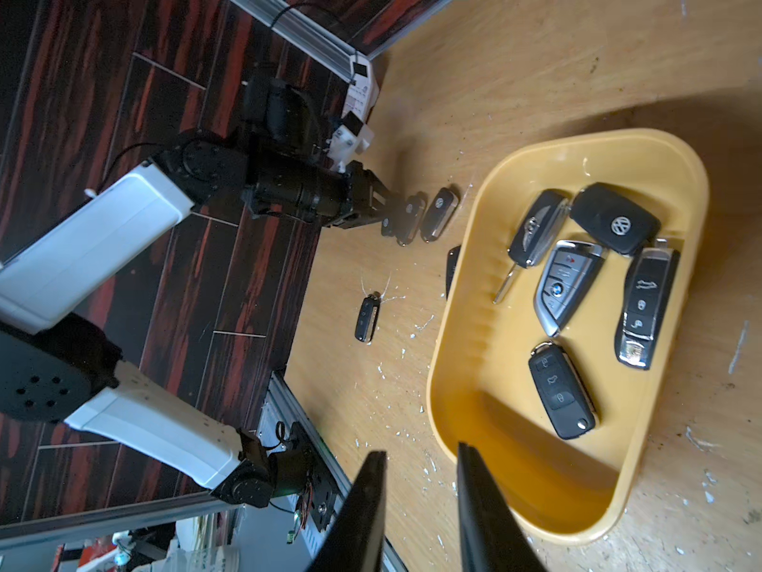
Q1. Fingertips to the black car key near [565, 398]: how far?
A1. Approximately 190 millimetres

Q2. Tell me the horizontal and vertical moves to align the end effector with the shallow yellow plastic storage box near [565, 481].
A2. 115 millimetres to the right / 149 millimetres down

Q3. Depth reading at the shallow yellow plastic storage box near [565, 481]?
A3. Approximately 245 millimetres

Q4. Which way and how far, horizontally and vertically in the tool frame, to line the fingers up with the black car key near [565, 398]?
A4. 114 millimetres to the right / 94 millimetres down

